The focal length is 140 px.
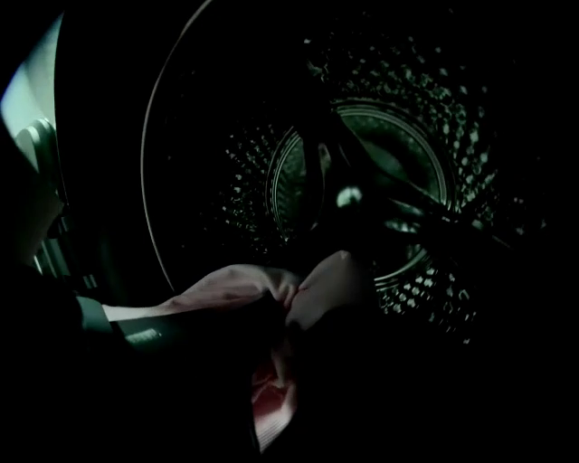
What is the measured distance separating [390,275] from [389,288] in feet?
0.125

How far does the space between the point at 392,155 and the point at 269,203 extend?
1.254 feet

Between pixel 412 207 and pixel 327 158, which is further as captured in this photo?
pixel 327 158

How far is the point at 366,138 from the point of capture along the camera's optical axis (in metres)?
0.261

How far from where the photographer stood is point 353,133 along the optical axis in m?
0.271

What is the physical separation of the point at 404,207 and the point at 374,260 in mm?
162

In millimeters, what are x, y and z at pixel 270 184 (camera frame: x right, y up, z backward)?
(-57, 154, -442)

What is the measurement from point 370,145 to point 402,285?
358mm

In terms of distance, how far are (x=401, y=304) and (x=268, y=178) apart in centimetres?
50.4

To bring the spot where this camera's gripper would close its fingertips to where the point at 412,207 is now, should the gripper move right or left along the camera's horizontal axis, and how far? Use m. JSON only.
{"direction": "right", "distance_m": 0.302}

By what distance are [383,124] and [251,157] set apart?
339 millimetres

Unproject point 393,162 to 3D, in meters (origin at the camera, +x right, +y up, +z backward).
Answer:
(0.240, 0.153, -0.245)

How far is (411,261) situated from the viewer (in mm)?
285

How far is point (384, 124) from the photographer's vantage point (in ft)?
0.771

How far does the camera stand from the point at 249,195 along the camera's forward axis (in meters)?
0.382

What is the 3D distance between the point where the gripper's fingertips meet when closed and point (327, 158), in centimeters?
35.0

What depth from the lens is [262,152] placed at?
0.347 metres

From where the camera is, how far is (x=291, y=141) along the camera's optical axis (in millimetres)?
373

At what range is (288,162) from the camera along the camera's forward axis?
1.330 ft

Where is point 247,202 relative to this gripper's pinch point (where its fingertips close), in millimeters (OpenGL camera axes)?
(-111, 134, -276)

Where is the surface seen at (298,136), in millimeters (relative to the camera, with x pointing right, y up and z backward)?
(32, 274, -352)

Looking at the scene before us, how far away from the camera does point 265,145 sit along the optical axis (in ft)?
1.102
